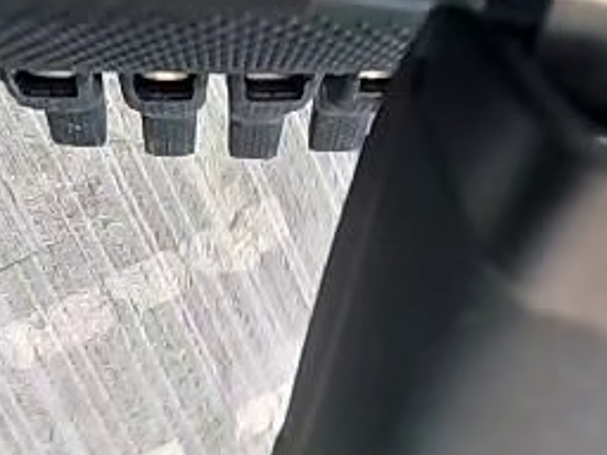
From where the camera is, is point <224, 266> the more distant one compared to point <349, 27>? Yep
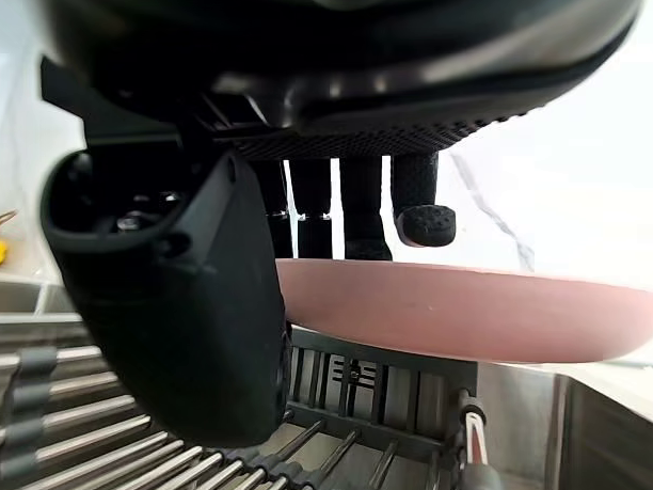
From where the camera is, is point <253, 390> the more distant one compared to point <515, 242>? Nope
